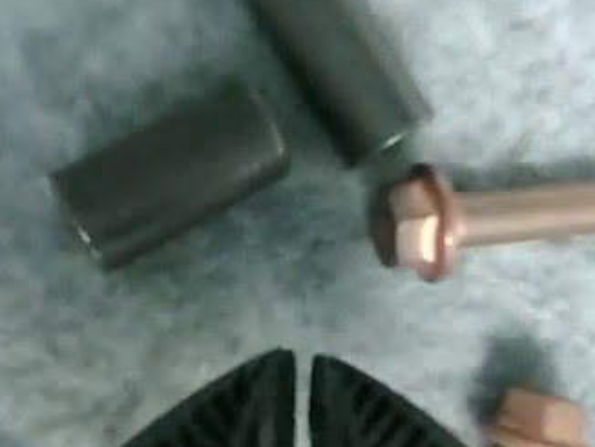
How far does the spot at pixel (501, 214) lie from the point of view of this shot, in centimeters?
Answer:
14.5 cm
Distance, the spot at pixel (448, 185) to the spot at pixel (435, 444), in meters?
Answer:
0.060 m
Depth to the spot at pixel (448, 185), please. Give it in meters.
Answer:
0.153 m
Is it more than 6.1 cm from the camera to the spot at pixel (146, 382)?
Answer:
Yes
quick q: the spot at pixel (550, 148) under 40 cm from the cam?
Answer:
Yes
